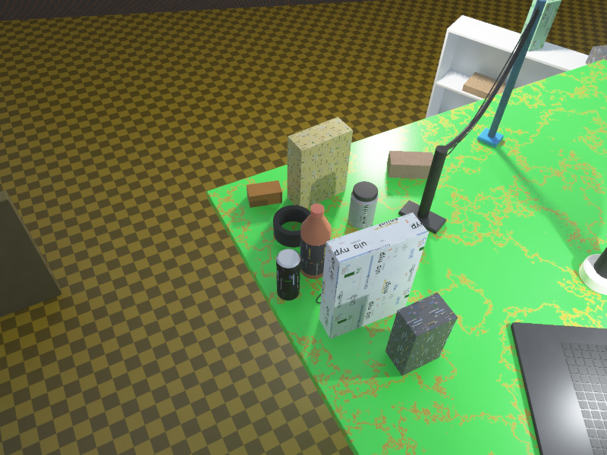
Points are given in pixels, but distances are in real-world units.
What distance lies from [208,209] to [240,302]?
1.930 feet

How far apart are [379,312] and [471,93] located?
5.301 feet

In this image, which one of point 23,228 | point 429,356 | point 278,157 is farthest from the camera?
point 278,157

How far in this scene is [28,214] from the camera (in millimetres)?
2567

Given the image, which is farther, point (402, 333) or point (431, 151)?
point (431, 151)

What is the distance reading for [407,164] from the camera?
146.1cm

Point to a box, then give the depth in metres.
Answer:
[409, 164], 1.463 metres

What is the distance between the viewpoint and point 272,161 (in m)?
2.88

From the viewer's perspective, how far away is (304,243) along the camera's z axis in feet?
3.84

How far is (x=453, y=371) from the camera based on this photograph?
1102mm

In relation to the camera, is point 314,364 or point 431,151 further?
point 431,151

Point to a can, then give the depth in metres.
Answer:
[287, 274], 1.127 metres

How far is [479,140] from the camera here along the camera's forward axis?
1.62 metres

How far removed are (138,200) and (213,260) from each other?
571mm

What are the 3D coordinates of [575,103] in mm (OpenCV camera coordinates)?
(928, -423, 1770)

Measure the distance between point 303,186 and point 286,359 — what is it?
986 millimetres

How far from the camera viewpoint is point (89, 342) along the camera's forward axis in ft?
6.94

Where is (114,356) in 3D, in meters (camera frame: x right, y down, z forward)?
(-0.758, 0.515, 2.077)

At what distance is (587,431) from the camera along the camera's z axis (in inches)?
39.86
